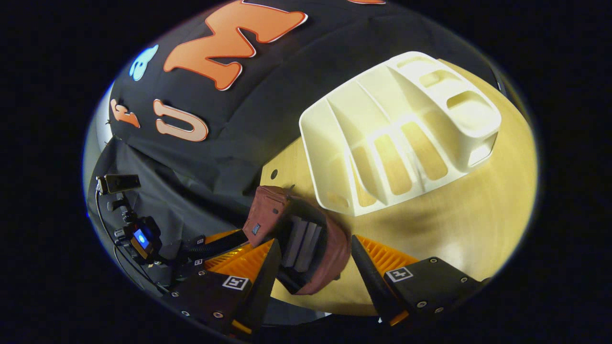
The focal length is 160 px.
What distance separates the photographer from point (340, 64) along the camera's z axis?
306mm

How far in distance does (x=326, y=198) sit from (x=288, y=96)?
0.358 metres

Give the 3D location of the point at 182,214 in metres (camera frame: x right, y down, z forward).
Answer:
(-0.641, 0.221, 0.576)

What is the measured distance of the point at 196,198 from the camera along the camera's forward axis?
67.5 cm

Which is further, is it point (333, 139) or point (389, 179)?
point (333, 139)

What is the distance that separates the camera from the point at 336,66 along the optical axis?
313mm

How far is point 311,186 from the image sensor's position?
1.570 feet

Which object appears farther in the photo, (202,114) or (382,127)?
(202,114)

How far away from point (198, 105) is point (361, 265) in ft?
1.945

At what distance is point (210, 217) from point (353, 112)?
31.34 inches

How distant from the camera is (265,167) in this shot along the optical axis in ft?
2.596

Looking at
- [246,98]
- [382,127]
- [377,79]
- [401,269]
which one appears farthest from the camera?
[246,98]

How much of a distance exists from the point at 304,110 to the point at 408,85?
0.357 m

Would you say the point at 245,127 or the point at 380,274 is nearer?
the point at 380,274

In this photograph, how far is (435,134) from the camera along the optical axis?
0.725 feet

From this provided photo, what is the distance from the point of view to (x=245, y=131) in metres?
0.538

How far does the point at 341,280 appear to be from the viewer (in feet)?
0.870

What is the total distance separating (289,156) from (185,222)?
0.673 meters

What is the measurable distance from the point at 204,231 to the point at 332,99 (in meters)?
0.881

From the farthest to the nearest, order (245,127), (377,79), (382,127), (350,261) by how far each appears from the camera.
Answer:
(245,127) > (382,127) > (350,261) > (377,79)

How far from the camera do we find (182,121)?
0.412 m

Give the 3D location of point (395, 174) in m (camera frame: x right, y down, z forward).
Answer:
(0.185, -0.006, 0.284)

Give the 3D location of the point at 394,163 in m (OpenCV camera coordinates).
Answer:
(0.190, -0.033, 0.294)
